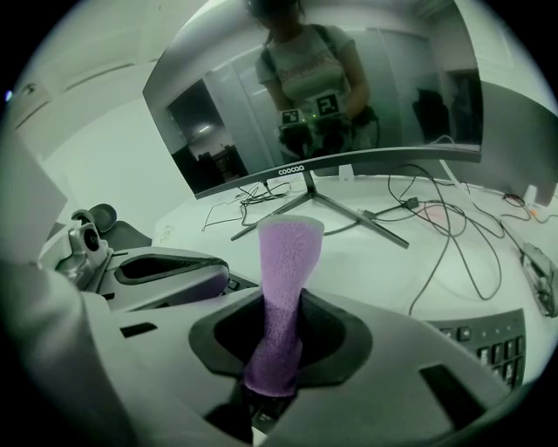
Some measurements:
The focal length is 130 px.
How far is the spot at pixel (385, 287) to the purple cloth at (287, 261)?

About 12.3 cm

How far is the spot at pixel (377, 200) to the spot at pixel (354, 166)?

About 14.3 cm

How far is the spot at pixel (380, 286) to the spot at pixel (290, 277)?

About 11.4 cm

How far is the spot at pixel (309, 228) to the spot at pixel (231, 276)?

About 12.9 cm

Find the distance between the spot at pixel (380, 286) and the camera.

About 11.9 cm

